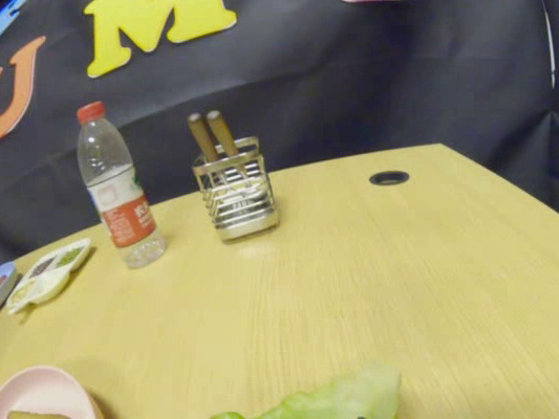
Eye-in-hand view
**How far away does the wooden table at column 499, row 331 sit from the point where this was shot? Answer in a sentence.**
Seen from the camera, the wooden table at column 499, row 331 lies at a depth of 17.0 centimeters.

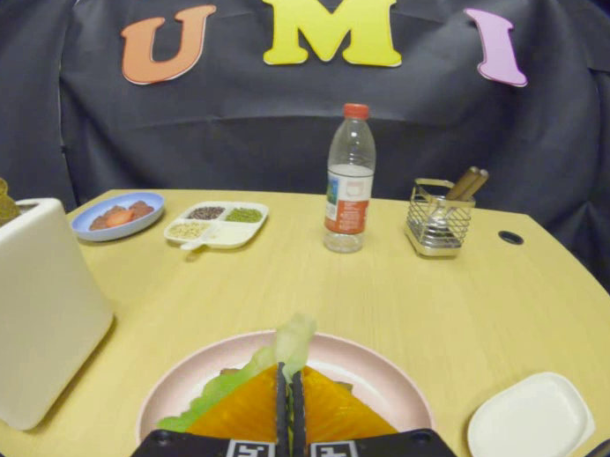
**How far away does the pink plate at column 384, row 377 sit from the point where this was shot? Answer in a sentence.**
Seen from the camera, the pink plate at column 384, row 377 lies at a depth of 18.9 centimeters.

